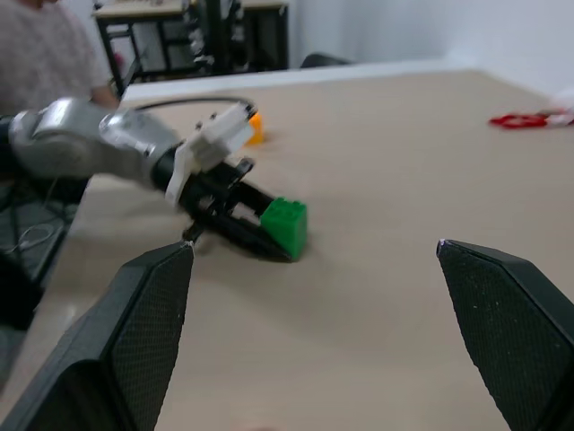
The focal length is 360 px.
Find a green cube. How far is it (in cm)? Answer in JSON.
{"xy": [285, 227], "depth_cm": 29.8}
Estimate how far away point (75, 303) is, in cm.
28.1
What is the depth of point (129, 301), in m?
0.065
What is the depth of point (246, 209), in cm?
34.2
